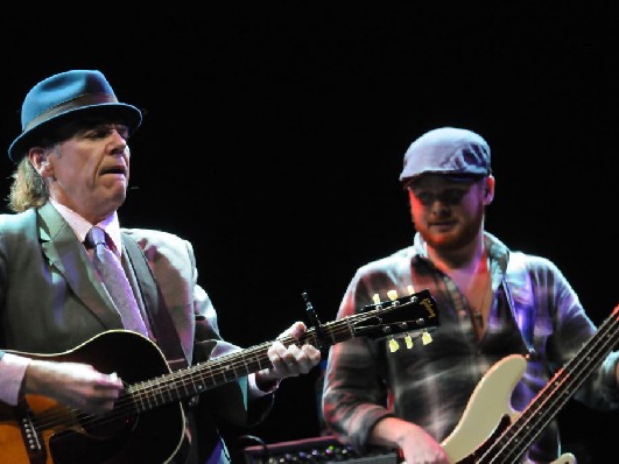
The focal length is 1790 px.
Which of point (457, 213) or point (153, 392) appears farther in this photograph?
point (457, 213)

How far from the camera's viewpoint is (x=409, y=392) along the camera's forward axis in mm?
6991

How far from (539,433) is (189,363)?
1305 mm

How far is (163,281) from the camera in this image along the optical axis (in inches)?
266

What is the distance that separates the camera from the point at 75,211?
6682 millimetres

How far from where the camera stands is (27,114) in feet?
22.3

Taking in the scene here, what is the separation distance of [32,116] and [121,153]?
378 mm

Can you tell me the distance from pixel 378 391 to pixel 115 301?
137cm

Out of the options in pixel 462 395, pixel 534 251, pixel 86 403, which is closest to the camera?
pixel 86 403

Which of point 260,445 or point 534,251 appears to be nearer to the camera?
point 260,445

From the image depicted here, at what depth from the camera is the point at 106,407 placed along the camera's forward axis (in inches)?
230

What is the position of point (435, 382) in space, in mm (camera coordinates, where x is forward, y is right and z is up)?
(6921, 487, -584)

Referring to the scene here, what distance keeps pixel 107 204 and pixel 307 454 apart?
1.48m

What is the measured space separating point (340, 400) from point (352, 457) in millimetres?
328

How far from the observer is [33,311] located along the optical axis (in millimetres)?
6147

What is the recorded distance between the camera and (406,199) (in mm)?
11129

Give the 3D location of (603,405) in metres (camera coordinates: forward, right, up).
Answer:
(6.97, 1.14, -0.67)

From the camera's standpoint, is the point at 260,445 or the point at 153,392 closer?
the point at 153,392

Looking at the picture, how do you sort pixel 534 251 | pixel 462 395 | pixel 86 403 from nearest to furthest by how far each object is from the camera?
1. pixel 86 403
2. pixel 462 395
3. pixel 534 251

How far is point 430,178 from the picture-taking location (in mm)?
7187

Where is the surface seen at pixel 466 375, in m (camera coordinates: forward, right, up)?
(6.91, 0.61, -0.56)

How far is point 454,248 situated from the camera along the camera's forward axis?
725 centimetres

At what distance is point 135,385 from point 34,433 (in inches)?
15.5
